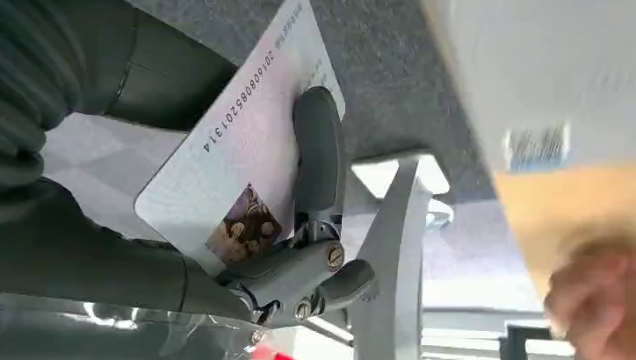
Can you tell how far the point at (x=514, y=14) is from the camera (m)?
Roughly 0.107 m
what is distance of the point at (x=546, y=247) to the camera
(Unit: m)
Roughly 0.284 m
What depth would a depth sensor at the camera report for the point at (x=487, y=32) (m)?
Roughly 0.113 m
